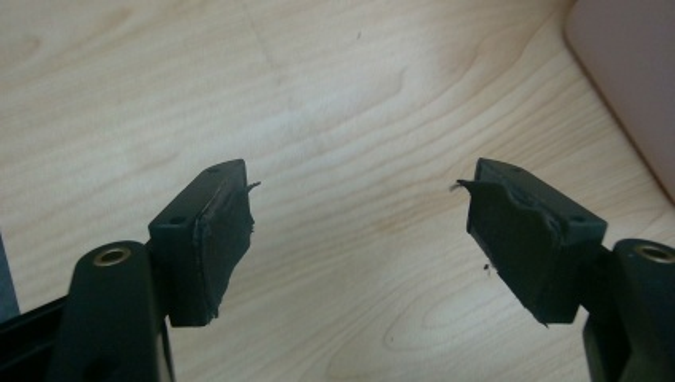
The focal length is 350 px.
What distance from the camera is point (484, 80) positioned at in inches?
7.95

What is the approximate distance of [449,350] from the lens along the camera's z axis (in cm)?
16.5

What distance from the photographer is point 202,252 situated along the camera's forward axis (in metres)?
0.07

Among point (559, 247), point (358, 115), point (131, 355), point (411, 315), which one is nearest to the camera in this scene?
point (131, 355)

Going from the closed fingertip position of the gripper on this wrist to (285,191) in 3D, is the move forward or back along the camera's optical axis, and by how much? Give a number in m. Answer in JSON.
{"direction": "forward", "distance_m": 0.070}

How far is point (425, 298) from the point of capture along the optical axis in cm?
17.0

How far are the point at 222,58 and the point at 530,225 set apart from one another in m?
0.18

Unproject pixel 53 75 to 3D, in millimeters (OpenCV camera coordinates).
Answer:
(-153, -62, 184)

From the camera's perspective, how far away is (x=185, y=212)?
0.08 metres

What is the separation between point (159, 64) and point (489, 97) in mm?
187

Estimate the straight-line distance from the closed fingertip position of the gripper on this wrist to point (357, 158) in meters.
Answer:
0.08

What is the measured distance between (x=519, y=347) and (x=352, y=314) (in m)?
0.08

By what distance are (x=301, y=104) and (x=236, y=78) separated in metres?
0.04

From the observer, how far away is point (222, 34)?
19.6cm

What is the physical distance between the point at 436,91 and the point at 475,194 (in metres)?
0.11

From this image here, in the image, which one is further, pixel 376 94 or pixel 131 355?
pixel 376 94

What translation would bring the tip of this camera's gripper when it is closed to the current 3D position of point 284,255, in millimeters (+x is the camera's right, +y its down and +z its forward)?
(-31, 36, 62)

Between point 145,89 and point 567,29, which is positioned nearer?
point 145,89

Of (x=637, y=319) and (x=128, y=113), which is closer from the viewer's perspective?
(x=637, y=319)

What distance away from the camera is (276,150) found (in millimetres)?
182

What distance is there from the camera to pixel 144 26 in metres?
0.19

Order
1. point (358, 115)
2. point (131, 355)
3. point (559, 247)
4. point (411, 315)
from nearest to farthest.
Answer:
point (131, 355) < point (559, 247) < point (411, 315) < point (358, 115)

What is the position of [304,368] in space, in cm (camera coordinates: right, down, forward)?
(-1.5, 8.2, 15.9)

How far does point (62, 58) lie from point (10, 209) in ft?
0.28

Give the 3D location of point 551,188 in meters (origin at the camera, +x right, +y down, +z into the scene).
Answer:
(0.053, -0.001, 0.085)

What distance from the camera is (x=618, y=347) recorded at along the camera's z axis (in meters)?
0.06

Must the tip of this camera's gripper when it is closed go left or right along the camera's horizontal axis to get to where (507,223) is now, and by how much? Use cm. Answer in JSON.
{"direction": "right", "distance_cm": 3.9}
